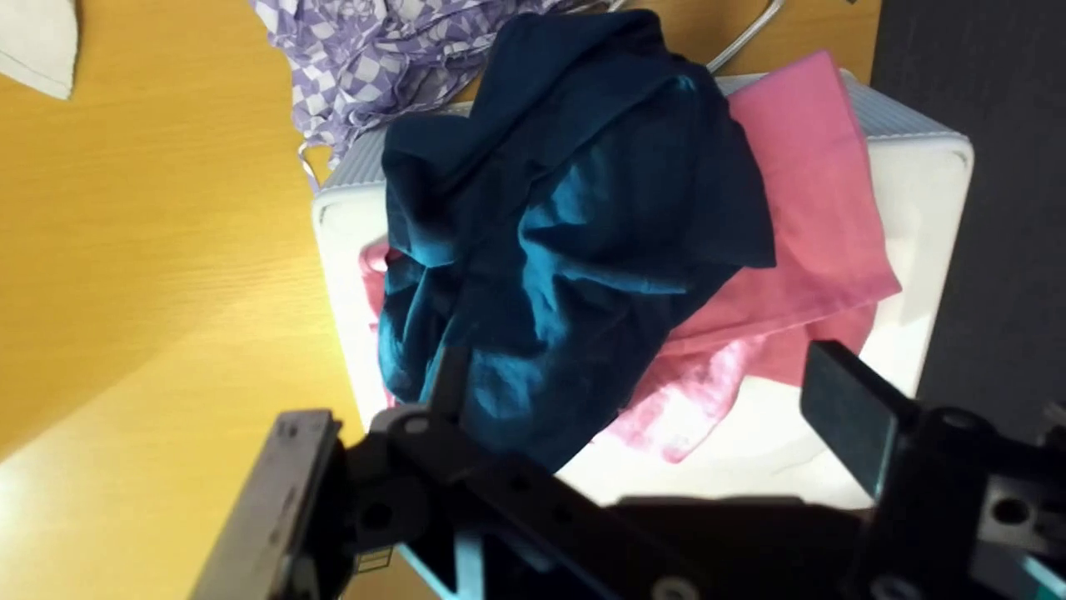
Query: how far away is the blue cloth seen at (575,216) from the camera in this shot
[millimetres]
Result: 280 mm.
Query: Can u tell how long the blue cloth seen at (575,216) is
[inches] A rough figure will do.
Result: 9 in.
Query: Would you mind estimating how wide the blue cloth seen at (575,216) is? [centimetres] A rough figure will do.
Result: 16 cm.
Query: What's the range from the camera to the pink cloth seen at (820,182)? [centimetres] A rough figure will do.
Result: 30 cm.
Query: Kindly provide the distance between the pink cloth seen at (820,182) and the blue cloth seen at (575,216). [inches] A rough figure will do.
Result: 5 in.
